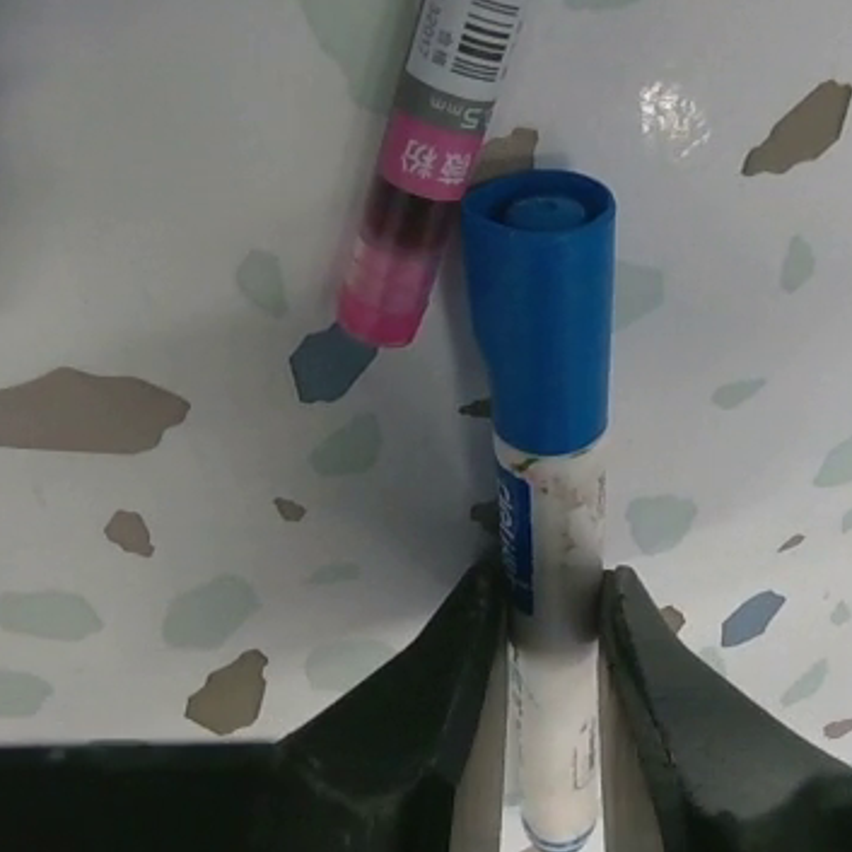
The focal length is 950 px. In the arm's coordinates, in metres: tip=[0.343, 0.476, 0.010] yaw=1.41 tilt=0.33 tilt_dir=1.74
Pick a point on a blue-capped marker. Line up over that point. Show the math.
Blue-capped marker: pixel (534, 225)
Spot straight below the gripper: (548, 577)
Offset right in the picture ≈ -0.001 m
Offset up in the picture ≈ 0.065 m
Picture right, in the arm's axes = (cos(yaw), sin(yaw)) = (cos(1.41), sin(1.41)) = (0.160, 0.987)
Picture up, in the arm's axes = (-sin(yaw), cos(yaw)) = (-0.987, 0.160)
Move = offset right × picture right + offset up × picture up = -0.001 × (0.160, 0.987) + 0.065 × (-0.987, 0.160) = (-0.064, 0.009) m
Target = tip + move = (0.343, 0.476) + (-0.064, 0.009) = (0.279, 0.485) m
Length of the move = √((-0.064)² + 0.009²) = 0.065 m
Lined up already (within 0.02 m)? 0.065 ≥ 0.02, so no
